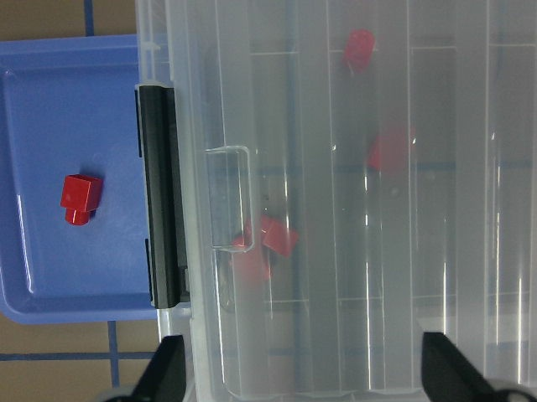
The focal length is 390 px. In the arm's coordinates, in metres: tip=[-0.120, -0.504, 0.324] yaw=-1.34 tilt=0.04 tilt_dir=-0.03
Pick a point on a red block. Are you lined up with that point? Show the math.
Red block: pixel (80, 196)
Spot straight below the gripper: (280, 228)
Gap right in the image ≈ -0.233 m
Gap up in the image ≈ 0.046 m
Image right, in the arm's axes = (cos(yaw), sin(yaw)) = (cos(-1.34), sin(-1.34)) = (0.229, -0.973)
Image up, in the arm's axes = (-sin(yaw), cos(yaw)) = (0.973, 0.229)
Move = gap right × image right + gap up × image up = -0.233 × (0.229, -0.973) + 0.046 × (0.973, 0.229) = (-0.009, 0.237) m
Goal = tip + move = (-0.120, -0.504) + (-0.009, 0.237) = (-0.129, -0.267) m
Length of the move = √((-0.009)² + 0.237²) = 0.237 m
Lined up (within 0.02 m)? 0.237 ≥ 0.02, so no
